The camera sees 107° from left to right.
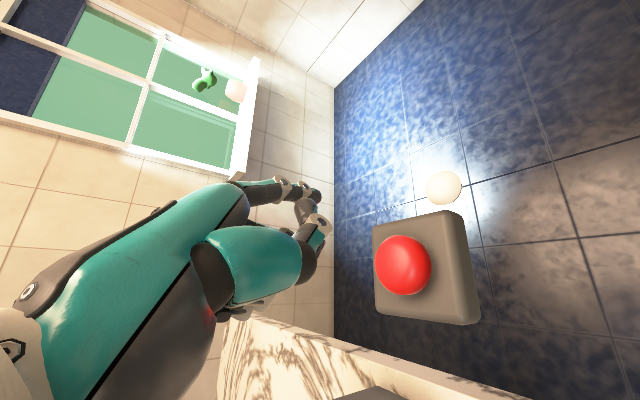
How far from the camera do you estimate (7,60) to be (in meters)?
1.08

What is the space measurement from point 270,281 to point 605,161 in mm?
1242

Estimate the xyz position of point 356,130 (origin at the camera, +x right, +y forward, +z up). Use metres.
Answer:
(0.302, 1.977, 0.575)

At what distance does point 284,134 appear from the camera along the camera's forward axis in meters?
1.90

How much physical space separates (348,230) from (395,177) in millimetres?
533

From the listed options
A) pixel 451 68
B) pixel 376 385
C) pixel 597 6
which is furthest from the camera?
pixel 451 68

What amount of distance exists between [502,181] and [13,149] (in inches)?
83.47

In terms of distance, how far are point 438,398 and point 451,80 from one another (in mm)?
1534

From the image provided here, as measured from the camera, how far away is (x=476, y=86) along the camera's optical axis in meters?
1.23

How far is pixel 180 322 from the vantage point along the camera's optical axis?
4.3 centimetres

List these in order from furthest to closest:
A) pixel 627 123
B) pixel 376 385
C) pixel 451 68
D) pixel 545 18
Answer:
pixel 451 68 → pixel 545 18 → pixel 627 123 → pixel 376 385

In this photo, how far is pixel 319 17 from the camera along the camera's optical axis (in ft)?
5.83

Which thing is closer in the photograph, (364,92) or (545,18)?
(545,18)

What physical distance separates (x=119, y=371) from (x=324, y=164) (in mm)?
2068

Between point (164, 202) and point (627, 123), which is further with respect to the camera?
point (164, 202)

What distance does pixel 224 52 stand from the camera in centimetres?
177.5

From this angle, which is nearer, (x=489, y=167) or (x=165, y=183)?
(x=489, y=167)

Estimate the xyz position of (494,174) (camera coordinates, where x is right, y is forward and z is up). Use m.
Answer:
(0.785, 1.076, 0.115)

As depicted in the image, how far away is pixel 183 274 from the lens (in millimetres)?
47

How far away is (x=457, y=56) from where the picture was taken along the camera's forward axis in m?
1.35

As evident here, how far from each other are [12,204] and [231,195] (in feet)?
5.05

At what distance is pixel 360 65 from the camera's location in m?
2.12

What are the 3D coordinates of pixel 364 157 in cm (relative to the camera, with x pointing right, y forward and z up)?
(34.0, 182.5, 32.4)
